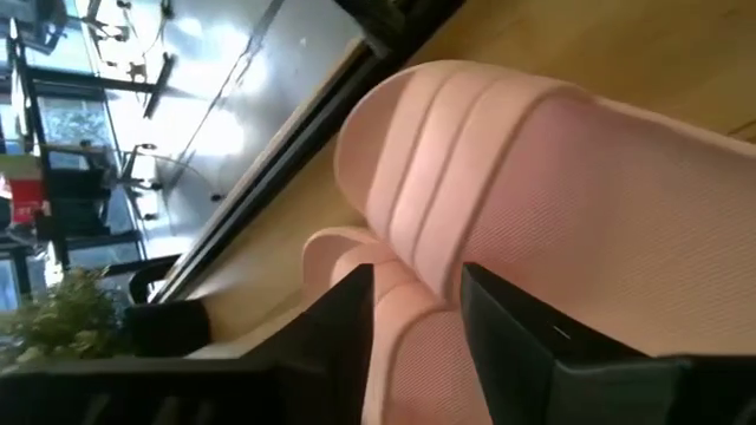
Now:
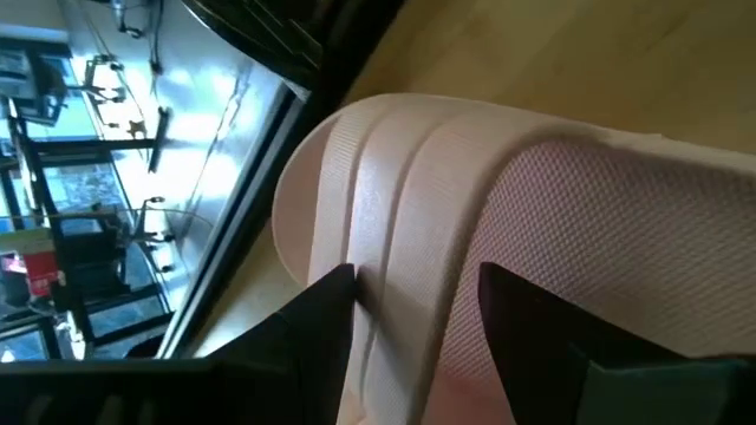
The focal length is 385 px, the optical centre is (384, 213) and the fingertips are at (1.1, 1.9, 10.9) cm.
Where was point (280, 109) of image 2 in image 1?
[354, 63]
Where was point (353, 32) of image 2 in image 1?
[430, 9]
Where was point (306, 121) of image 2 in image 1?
[373, 76]
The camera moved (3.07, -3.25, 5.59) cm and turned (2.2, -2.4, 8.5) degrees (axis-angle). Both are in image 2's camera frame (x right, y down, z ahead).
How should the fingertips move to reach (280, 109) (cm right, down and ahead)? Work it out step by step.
Match in image 1: (354, 63)
Lens distortion: small
Corrected for the turn = (354, 63) rotated by (-2.2, 2.4, -8.5) degrees = (350, 85)
Parallax in x = 350 − 280 = 70 px
Pixels from centre = 350 − 384 = -34 px
Depth = (focal length × move right − pixels from centre × move ahead) ÷ parallax = (385 × 3.07 − (-34) × 5.59) ÷ 70 = (1181.95 − (-190.06)) ÷ 70 = 1372.01 ÷ 70 = 19.6 cm
Right of the camera = (x − centre x) × depth ÷ focal length = (280 − 384) × 19.6 ÷ 385 = -5.3 cm
Down from the camera = (y − centre y) × depth ÷ focal length = (109 − 213) × 19.6 ÷ 385 = -5.3 cm
Offset = (right, down, depth) − fingertips = (-5.3, -5.3, 19.6) − (1.1, 1.9, 10.9) = (-6.4, -7.2, 8.7) cm
Between the fingers? no
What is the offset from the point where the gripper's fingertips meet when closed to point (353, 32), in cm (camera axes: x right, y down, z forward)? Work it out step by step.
Match in image 1: (430, 9)
Lens distortion: small
Corrected for the turn = (430, 9) rotated by (-2.2, 2.4, -8.5) degrees = (416, 21)
Parallax in x = 416 − 353 = 63 px
Pixels from centre = 416 − 384 = 32 px
Depth = (focal length × move right − pixels from centre × move ahead) ÷ parallax = (385 × 3.07 − 32 × 5.59) ÷ 63 = (1181.95 − 178.88) ÷ 63 = 1003.07 ÷ 63 = 15.9 cm
Right of the camera = (x − centre x) × depth ÷ focal length = (353 − 384) × 15.9 ÷ 385 = -1.3 cm
Down from the camera = (y − centre y) × depth ÷ focal length = (32 − 213) × 15.9 ÷ 385 = -7.5 cm
Offset = (right, down, depth) − fingertips = (-1.3, -7.5, 15.9) − (1.1, 1.9, 10.9) = (-2.4, -9.4, 5.0) cm
Between the fingers? no
